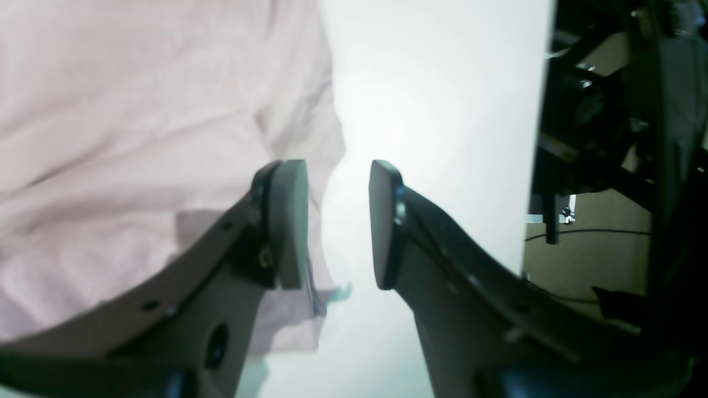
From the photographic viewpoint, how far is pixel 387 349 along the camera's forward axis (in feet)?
0.96

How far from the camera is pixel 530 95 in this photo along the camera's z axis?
0.35 meters

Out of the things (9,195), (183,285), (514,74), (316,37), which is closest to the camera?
(183,285)

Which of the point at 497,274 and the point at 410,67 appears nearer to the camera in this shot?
the point at 497,274

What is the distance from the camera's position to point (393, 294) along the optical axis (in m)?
0.29

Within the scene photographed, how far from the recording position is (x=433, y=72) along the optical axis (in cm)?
28.5

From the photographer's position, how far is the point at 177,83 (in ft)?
0.65

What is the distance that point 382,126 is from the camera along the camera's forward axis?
26.6cm

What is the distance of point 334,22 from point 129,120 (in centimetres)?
16.3

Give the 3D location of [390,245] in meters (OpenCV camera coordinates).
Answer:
(0.010, 0.013, 0.089)

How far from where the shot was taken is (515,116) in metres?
0.34

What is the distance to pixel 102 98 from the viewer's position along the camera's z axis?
0.18 m

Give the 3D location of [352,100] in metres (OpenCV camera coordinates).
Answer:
(-0.002, -0.082, 0.252)

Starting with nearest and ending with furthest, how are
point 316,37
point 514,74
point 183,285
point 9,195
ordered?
1. point 183,285
2. point 9,195
3. point 316,37
4. point 514,74

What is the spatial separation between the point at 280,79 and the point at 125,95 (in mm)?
98

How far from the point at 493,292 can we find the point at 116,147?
0.22 metres

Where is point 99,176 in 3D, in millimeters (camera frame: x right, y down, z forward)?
(-154, -14, 181)

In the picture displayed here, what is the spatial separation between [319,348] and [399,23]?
0.956 feet

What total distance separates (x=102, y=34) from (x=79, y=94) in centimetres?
3.9

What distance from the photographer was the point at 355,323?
275 millimetres

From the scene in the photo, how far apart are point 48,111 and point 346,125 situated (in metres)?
0.19

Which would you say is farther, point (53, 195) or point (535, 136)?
point (535, 136)
